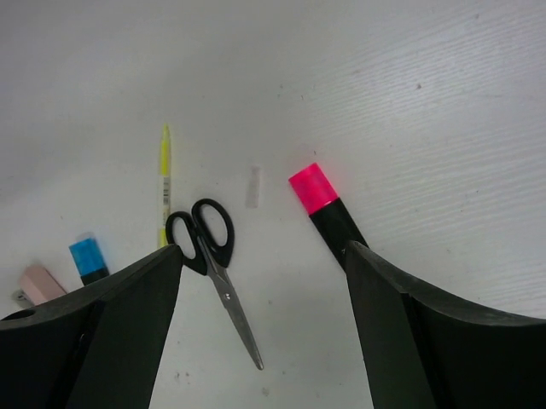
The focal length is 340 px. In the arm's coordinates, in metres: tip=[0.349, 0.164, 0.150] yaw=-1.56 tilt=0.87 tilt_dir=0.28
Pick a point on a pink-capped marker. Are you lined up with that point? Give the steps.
Pink-capped marker: at (330, 217)
Where the gripper would land if it went straight down: (314, 225)
Gap right in the picture ≈ 0.013 m
Gap up in the picture ≈ 0.007 m
Picture right, in the arm's axes = (cos(yaw), sin(yaw)) = (cos(-1.56), sin(-1.56)) = (0.011, -1.000)
Picture up, in the arm's axes = (-sin(yaw), cos(yaw)) = (1.000, 0.011)
Move = gap right · picture right + gap up · picture up = 0.013 · (0.011, -1.000) + 0.007 · (1.000, 0.011) = (0.007, -0.013) m
Target = tip + move = (0.349, 0.164) + (0.007, -0.013) = (0.356, 0.151) m
Length of the move = √(0.007² + (-0.013)²) = 0.015 m
Lined up (within 0.02 m)? 0.015 < 0.02, so yes
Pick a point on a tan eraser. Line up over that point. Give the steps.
Tan eraser: at (40, 287)
Where the gripper would land if it went straight down: (314, 225)
Gap right in the picture ≈ -0.281 m
Gap up in the picture ≈ -0.068 m
Picture right, in the arm's axes = (cos(yaw), sin(yaw)) = (cos(-1.56), sin(-1.56)) = (0.011, -1.000)
Picture up, in the arm's axes = (-sin(yaw), cos(yaw)) = (1.000, 0.011)
Move = gap right · picture right + gap up · picture up = -0.281 · (0.011, -1.000) + (-0.068) · (1.000, 0.011) = (-0.071, 0.280) m
Target = tip + move = (0.349, 0.164) + (-0.071, 0.280) = (0.278, 0.444) m
Length of the move = √((-0.071)² + 0.280²) = 0.289 m
Lined up to begin with (within 0.02 m)? 0.289 ≥ 0.02, so no
